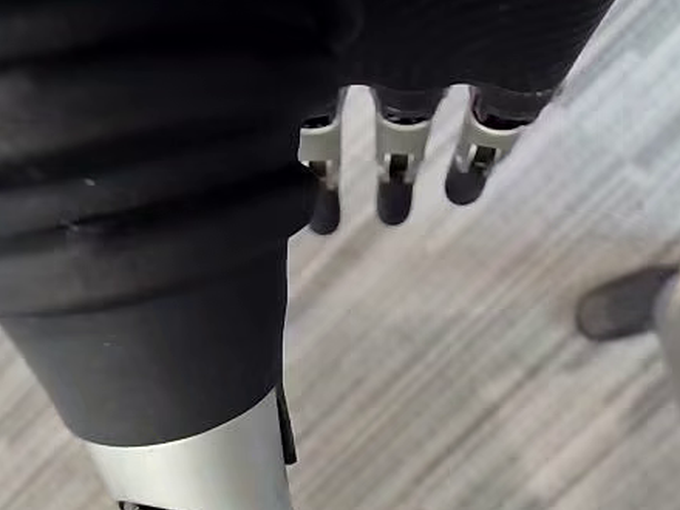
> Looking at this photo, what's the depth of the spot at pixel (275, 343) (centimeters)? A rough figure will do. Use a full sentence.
The depth of the spot at pixel (275, 343) is 8 centimeters.
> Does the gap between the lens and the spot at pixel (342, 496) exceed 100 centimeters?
no
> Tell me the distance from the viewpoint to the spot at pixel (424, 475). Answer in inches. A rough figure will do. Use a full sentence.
In this image, the depth of the spot at pixel (424, 475) is roughly 20 inches.
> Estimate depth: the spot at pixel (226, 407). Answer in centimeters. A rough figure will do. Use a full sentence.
The spot at pixel (226, 407) has a depth from the camera of 8 centimeters.
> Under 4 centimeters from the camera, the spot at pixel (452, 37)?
no
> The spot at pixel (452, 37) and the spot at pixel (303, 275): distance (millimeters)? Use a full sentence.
Between the spot at pixel (452, 37) and the spot at pixel (303, 275), the distance is 548 millimeters.
